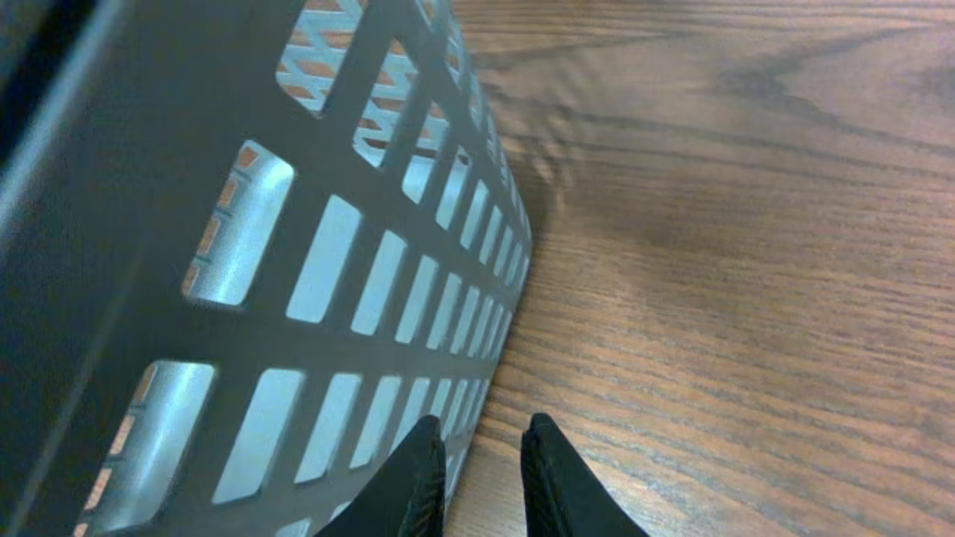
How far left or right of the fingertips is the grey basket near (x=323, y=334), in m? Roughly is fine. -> Estimate: 0.04 m to the left.
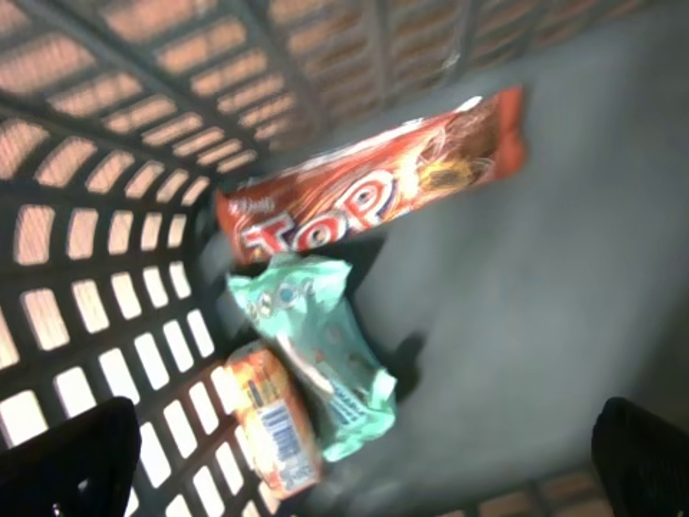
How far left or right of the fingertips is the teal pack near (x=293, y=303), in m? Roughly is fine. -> Estimate: 0.04 m to the left.
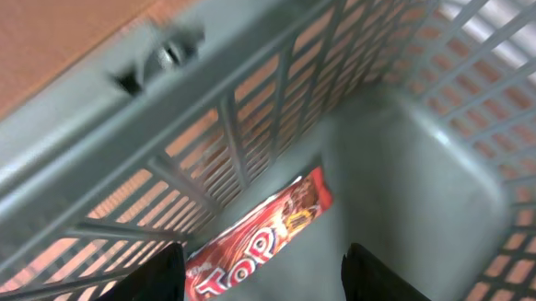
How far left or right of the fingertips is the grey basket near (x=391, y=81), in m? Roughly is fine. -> Estimate: 0.15 m to the right.
